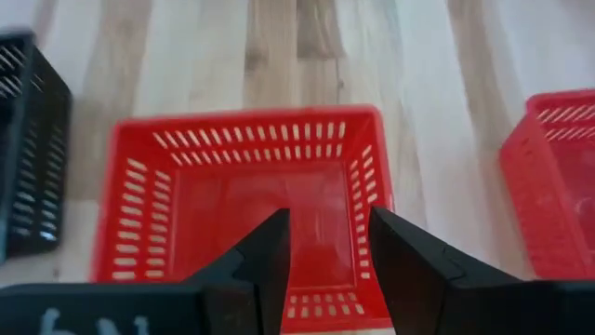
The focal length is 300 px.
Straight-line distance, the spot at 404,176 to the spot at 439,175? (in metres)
That's roughly 0.025 metres.
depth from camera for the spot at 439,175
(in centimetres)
21.7 centimetres.
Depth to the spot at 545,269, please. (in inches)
Maybe 7.1 inches.
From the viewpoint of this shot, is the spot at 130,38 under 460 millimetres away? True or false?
true
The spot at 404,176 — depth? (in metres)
0.217 metres.
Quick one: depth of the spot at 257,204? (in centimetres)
Maybe 21.4 centimetres.
